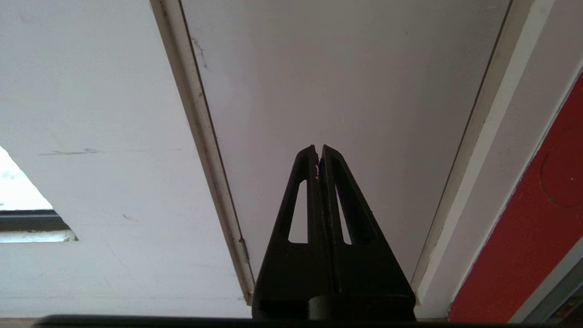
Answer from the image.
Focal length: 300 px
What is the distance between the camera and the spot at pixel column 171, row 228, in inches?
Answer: About 29.6 inches.
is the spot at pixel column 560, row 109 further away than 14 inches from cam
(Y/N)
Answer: Y
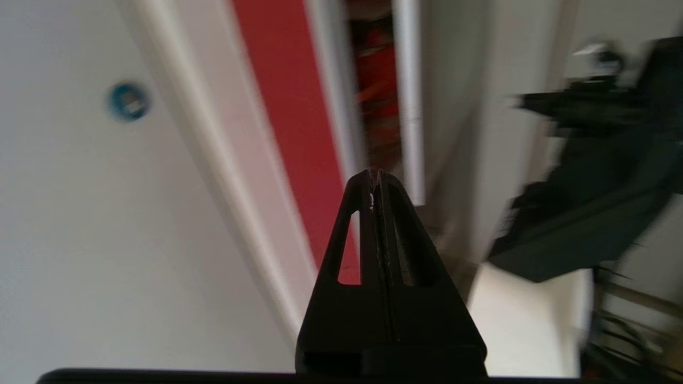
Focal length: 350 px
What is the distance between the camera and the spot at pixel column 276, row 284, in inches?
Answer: About 31.0 inches.
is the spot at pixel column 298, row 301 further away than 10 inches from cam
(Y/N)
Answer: Y
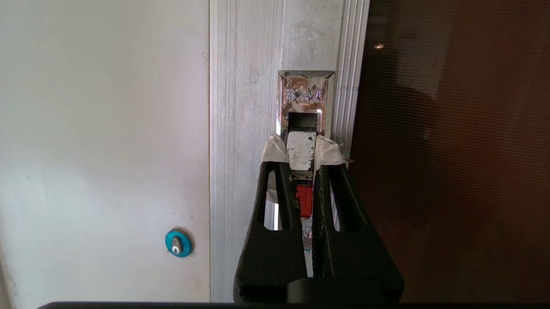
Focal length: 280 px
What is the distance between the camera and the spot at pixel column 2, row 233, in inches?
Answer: About 22.5 inches.
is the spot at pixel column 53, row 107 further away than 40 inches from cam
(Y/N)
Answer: N
